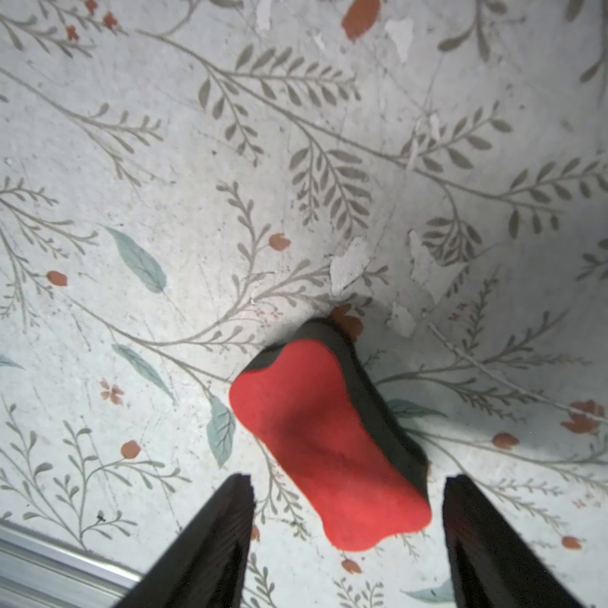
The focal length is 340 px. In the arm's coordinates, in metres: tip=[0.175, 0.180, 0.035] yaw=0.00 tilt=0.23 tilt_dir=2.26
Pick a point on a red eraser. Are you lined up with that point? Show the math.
Red eraser: pixel (327, 442)
Going straight down, the gripper lands at: (357, 468)
Gap right in the image ≈ -0.009 m
Gap up in the image ≈ 0.008 m
Image right, in the arm's axes = (cos(yaw), sin(yaw)) = (cos(0.00), sin(0.00)) = (1.000, 0.000)
Image up, in the arm's axes = (-sin(yaw), cos(yaw)) = (0.000, 1.000)
Move = gap right * image right + gap up * image up = -0.009 * (1.000, 0.000) + 0.008 * (0.000, 1.000) = (-0.009, 0.008) m
New position = tip + move = (0.175, 0.180) + (-0.009, 0.008) = (0.166, 0.188) m
Length of the move = sqrt((-0.009)^2 + 0.008^2) = 0.012 m
Lined up (within 0.02 m)? 0.012 < 0.02, so yes
